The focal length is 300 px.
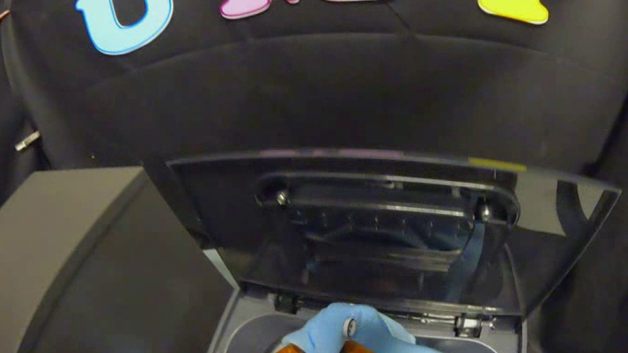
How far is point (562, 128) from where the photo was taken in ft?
1.663

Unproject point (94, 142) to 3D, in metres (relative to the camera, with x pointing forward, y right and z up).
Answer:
(0.888, -0.835, 0.182)

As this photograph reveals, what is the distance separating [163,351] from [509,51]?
809 millimetres

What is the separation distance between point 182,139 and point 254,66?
0.346 m

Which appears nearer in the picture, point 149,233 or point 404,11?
point 149,233

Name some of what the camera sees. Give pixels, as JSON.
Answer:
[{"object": "dark see-through lid", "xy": [391, 222]}, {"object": "light blue garment", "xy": [367, 333]}]

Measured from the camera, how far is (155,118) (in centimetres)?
76.6

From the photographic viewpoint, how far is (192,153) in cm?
83.2

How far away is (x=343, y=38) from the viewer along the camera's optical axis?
1.757 feet

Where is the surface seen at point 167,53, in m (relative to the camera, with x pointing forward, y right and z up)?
(0.619, -0.367, 0.368)

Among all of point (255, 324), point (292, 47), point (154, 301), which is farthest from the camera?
point (292, 47)

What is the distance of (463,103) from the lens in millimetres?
564

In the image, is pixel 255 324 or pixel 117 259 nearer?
pixel 117 259

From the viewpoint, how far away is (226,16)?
53.7 centimetres

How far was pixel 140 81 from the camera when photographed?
2.247ft

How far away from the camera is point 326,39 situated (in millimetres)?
545

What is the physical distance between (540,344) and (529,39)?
3.107 ft

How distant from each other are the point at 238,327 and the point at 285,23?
2.047ft
